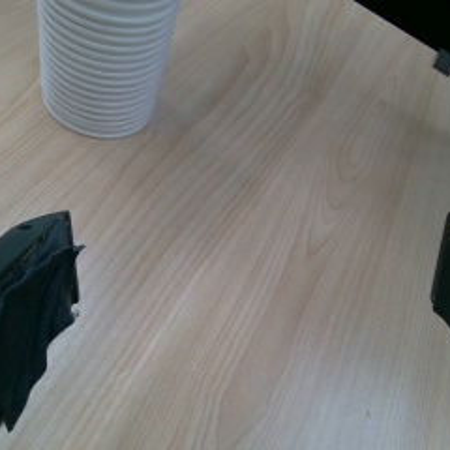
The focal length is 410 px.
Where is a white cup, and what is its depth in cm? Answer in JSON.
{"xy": [104, 36], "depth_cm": 19.9}
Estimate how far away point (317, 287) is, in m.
0.25
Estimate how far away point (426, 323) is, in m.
0.26
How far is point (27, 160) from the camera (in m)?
0.23
